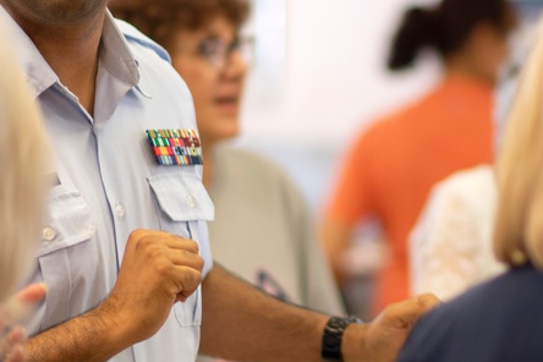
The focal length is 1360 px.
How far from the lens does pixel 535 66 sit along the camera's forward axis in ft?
4.26

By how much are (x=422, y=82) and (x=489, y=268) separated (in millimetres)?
2503

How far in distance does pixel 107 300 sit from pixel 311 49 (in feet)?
11.5

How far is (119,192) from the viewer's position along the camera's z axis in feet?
5.78

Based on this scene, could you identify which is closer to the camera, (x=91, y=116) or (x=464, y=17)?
(x=91, y=116)

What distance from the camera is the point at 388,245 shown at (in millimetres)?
3665

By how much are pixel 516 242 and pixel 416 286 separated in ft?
4.45

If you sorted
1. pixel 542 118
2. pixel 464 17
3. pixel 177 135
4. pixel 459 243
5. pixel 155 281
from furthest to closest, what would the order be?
pixel 464 17 → pixel 459 243 → pixel 177 135 → pixel 155 281 → pixel 542 118

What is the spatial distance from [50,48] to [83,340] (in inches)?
16.7

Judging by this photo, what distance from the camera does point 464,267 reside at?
2450 millimetres

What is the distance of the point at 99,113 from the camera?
5.83 feet

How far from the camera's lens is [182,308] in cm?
183

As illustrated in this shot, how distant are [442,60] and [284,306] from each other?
6.48 feet

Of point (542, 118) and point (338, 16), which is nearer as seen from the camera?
point (542, 118)

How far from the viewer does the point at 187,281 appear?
62.0 inches

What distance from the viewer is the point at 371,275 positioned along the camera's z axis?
453 centimetres

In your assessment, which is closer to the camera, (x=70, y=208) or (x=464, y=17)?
(x=70, y=208)

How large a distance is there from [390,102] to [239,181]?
2394 mm

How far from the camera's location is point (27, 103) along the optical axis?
118 centimetres

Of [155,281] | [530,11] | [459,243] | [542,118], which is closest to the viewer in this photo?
[542,118]

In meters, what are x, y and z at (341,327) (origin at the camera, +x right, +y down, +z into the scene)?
(0.10, 0.20, 1.90)

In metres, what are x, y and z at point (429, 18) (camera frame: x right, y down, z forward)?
(0.45, -0.46, 3.82)

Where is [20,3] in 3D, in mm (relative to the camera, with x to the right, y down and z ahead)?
(-320, -227, 1737)
